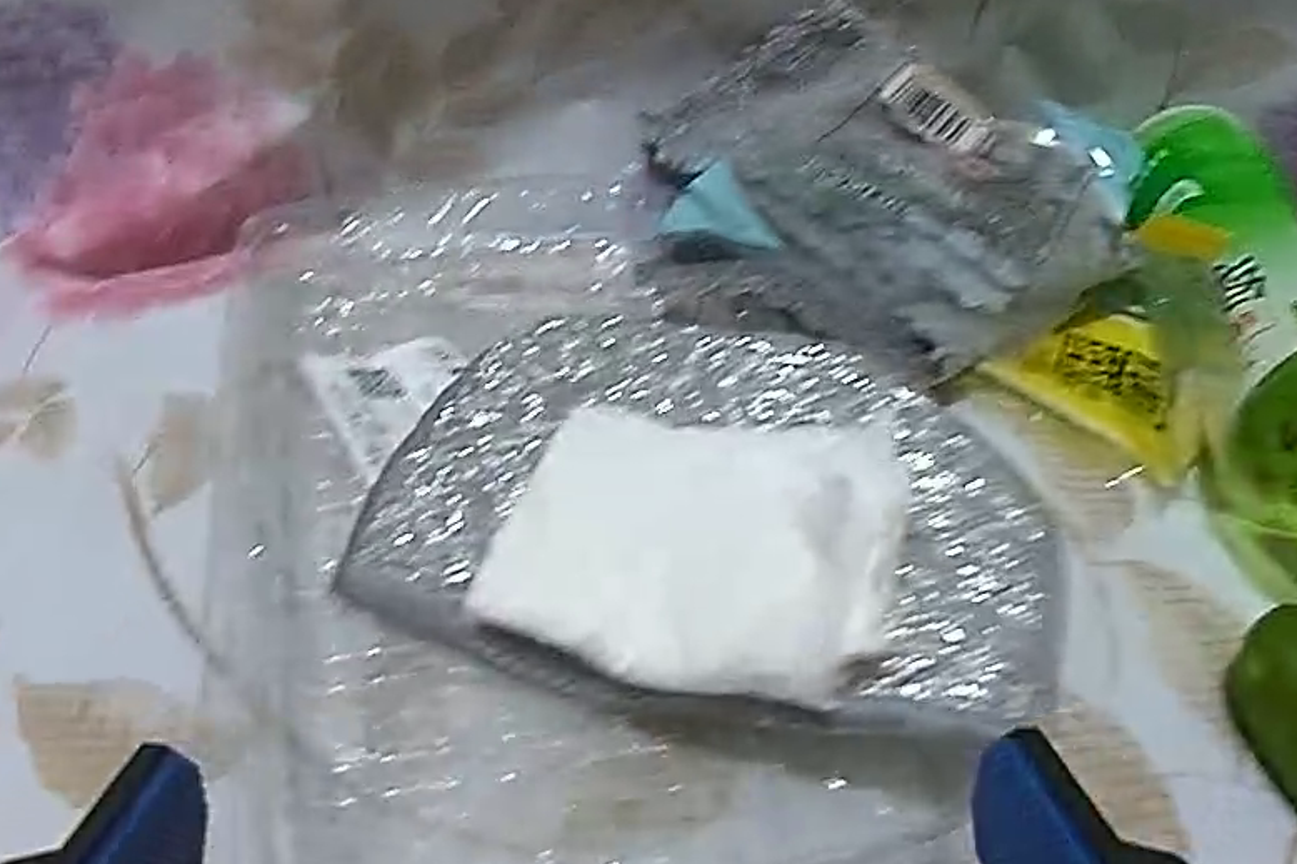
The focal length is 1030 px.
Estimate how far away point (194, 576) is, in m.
0.211
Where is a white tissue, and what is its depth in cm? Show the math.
Position in the image: (676, 556)
Edge pixels: (501, 525), (894, 571)
Apparent size = sqrt((894 - 501)**2 + (571 - 525)**2) = 396 px
Real size ~ 7.1 cm
Distance = focal length * real size / apparent size = 1030 * 7.1 / 396 = 18.5 cm
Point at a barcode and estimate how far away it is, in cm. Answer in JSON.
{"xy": [917, 97], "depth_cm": 30.0}
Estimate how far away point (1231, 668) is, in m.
0.196
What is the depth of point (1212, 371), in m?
0.227
